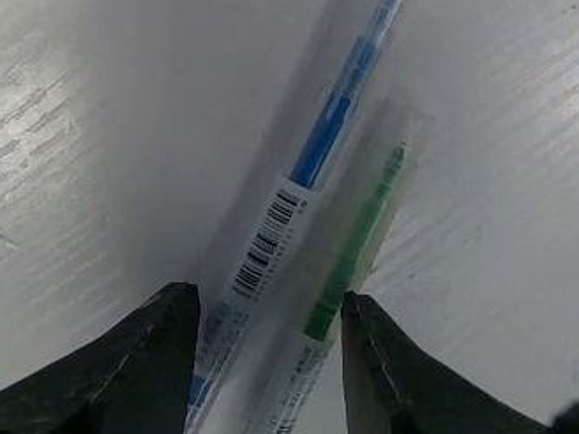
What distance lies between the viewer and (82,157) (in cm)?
14.0

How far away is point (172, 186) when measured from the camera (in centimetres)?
14.4

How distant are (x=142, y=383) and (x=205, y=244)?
52mm

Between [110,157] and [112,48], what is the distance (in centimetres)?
2.2

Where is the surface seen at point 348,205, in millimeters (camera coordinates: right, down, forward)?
(13, -2, 151)

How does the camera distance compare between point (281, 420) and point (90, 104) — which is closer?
point (90, 104)

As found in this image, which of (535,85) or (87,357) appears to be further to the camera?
(535,85)

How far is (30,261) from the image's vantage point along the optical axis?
0.479 feet

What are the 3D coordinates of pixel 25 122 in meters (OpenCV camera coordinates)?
(-0.052, -0.018, 0.136)

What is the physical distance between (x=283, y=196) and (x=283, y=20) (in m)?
0.036

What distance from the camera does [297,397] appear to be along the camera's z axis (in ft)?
0.541

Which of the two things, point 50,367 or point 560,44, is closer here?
point 50,367

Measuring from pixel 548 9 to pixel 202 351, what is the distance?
10.4 cm

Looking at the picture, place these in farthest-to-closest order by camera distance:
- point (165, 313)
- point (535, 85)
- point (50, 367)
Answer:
point (535, 85) > point (165, 313) > point (50, 367)

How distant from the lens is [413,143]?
148mm

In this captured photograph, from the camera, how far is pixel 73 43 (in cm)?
13.2

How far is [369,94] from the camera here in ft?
0.469

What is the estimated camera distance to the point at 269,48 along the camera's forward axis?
0.137m

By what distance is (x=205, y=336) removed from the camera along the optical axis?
0.513ft

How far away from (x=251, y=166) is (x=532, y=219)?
0.216 feet

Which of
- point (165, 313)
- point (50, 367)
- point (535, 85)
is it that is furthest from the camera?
point (535, 85)

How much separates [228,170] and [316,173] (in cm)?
1.9

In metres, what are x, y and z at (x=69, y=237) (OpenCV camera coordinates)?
(-0.046, 0.004, 0.145)
